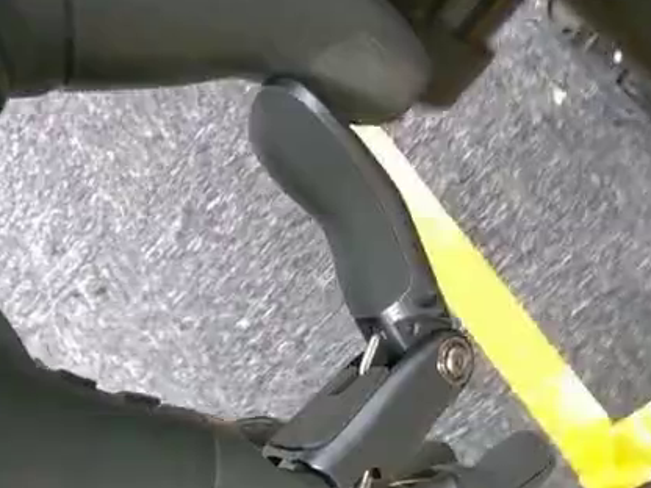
Operator: Tell me the distance from the viewpoint to the spot at (523,412). Tell me briefly.
Robot: The camera depth at the spot at (523,412) is 66.2 cm.
Operator: what depth is the spot at (454,44) at
Tell me briefly.
Robot: The spot at (454,44) is at a depth of 14.6 cm.
Operator: Quick check: how far is the spot at (454,44) from the spot at (523,412)? Answer in a sentence.
Robot: The actual distance between the spot at (454,44) and the spot at (523,412) is close to 58.5 cm.
Operator: Estimate how far from the lens the spot at (35,236) is. Tell me briefly.
Robot: The spot at (35,236) is at a depth of 106.0 cm.
Operator: How far into the scene is the spot at (182,285), counting from the camera? Answer in a sentence.
Robot: From the viewpoint of this photo, the spot at (182,285) is 90.9 cm away.
